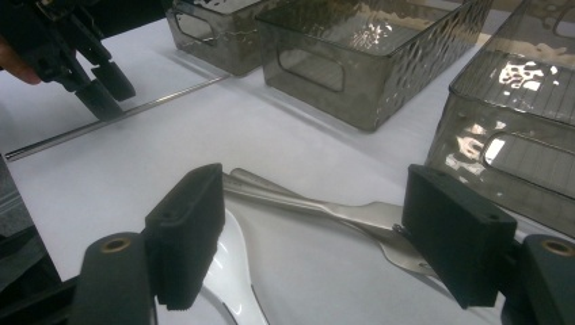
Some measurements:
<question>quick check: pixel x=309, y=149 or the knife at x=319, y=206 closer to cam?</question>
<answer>The knife at x=319, y=206.</answer>
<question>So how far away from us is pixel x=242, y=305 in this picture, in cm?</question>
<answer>Roughly 17.7 cm.</answer>
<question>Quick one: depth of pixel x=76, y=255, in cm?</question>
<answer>Roughly 20.7 cm.</answer>
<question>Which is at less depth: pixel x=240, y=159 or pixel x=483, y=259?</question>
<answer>Pixel x=483, y=259.</answer>
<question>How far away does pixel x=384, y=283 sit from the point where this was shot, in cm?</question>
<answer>Roughly 18.1 cm.</answer>
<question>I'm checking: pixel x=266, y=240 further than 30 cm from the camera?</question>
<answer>Nope.</answer>
